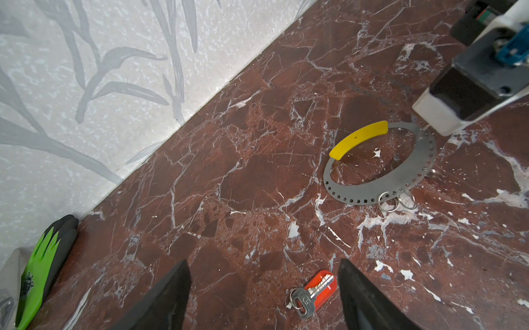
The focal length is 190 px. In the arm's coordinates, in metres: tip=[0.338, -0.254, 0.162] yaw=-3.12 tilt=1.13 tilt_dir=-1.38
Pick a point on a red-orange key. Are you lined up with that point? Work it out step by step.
Red-orange key: at (309, 297)
Spot straight below the gripper: (304, 292)
Gap right in the picture ≈ 0.005 m
Gap up in the picture ≈ -0.004 m
Picture right, in the arm's axes = (cos(yaw), sin(yaw)) = (cos(-3.12), sin(-3.12)) = (-1.000, -0.022)
Picture up, in the arm's axes = (-sin(yaw), cos(yaw)) = (0.022, -1.000)
Move = gap right × picture right + gap up × picture up = 0.005 × (-1.000, -0.022) + (-0.004) × (0.022, -1.000) = (-0.005, 0.004) m
New position = tip + move = (0.338, -0.254) + (-0.005, 0.004) = (0.333, -0.250) m
Distance to move = √((-0.005)² + 0.004²) = 0.006 m
Lined up (within 0.02 m)? 0.006 < 0.02, so yes
